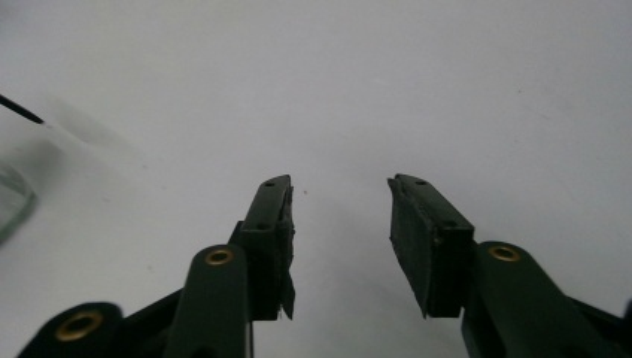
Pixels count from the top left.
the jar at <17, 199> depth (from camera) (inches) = 8
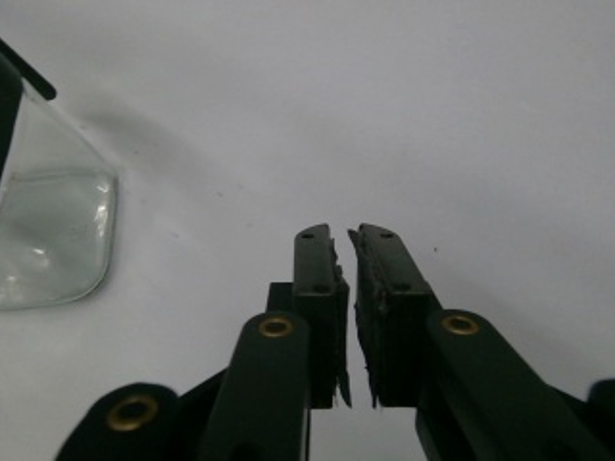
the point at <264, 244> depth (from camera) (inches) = 7
